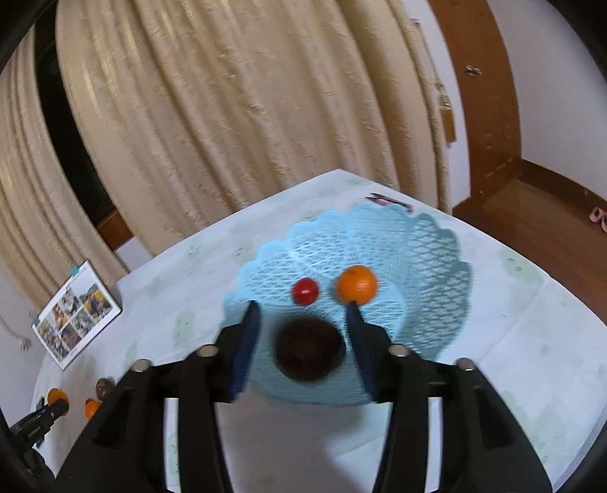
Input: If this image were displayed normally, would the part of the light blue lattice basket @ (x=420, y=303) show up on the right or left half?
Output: right
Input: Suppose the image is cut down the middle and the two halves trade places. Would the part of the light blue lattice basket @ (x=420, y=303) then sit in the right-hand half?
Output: no
